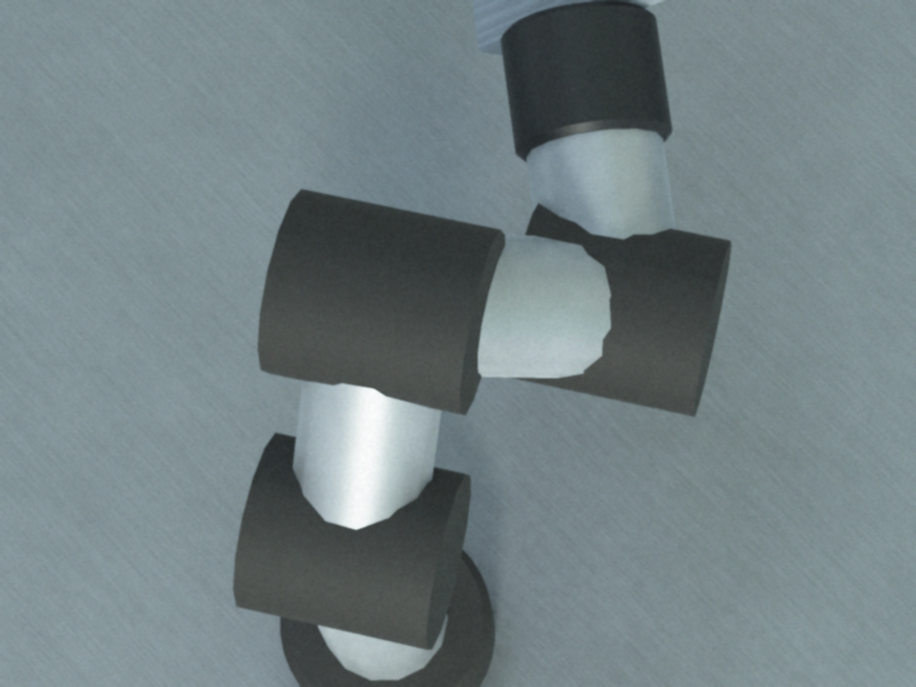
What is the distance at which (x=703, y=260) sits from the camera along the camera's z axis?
1171 millimetres

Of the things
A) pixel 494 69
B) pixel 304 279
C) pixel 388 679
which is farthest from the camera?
pixel 494 69

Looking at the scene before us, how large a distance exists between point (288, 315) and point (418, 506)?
10.3cm

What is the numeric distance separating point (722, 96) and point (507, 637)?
0.296 meters

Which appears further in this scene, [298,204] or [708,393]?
[708,393]

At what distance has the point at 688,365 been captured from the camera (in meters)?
1.164

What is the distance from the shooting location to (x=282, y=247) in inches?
43.72

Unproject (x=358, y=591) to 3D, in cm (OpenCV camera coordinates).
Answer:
(-4.0, 10.0, 115.7)

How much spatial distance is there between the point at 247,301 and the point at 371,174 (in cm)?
9.0

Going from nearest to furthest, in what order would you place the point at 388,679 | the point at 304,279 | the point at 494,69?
the point at 304,279 < the point at 388,679 < the point at 494,69

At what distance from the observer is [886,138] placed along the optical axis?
1.425 metres

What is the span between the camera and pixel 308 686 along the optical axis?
1322mm

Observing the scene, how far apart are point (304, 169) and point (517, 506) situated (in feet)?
0.676

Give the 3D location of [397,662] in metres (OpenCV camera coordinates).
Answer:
(-0.027, 0.143, 1.289)

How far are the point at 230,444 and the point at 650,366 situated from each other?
0.982 feet

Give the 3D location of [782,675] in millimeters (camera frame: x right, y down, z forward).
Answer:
(152, 155, 1343)

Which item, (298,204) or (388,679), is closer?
(298,204)

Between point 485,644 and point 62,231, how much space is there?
0.309m

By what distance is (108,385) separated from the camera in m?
1.411

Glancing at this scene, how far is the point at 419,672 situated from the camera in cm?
132.0

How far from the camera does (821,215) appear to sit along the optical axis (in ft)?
4.641

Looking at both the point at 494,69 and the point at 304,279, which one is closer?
the point at 304,279

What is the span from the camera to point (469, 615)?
1.326 meters
